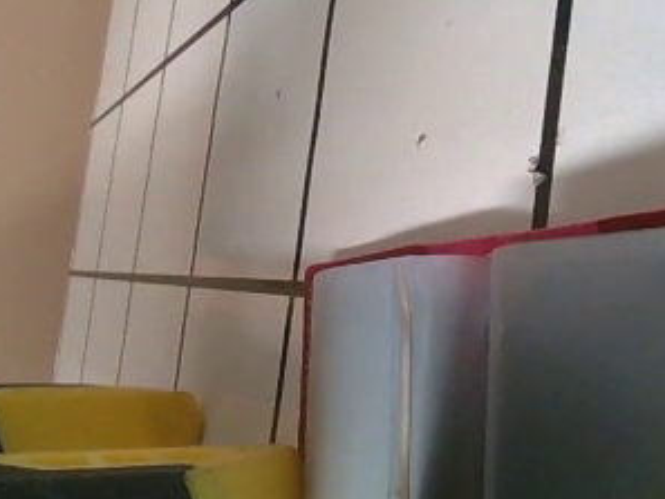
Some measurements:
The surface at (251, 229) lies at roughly 26 centimetres from the camera.
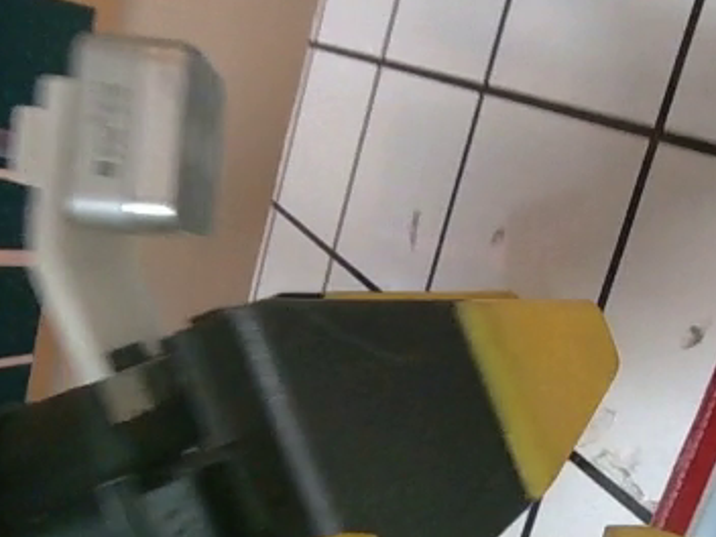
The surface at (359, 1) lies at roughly 43 centimetres from the camera.
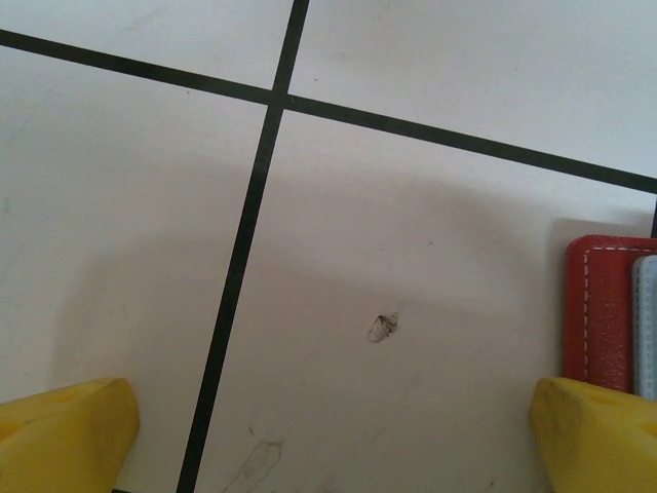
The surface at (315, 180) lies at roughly 10 centimetres from the camera.
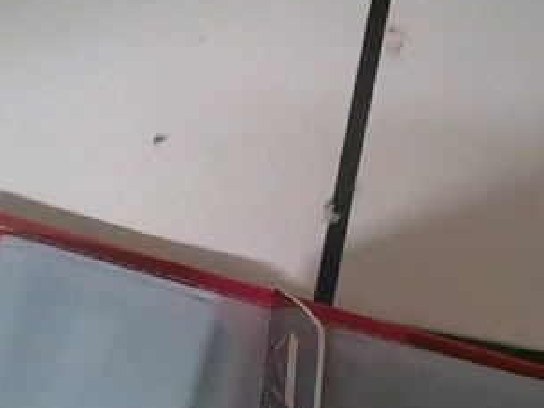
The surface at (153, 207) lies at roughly 15 centimetres from the camera.
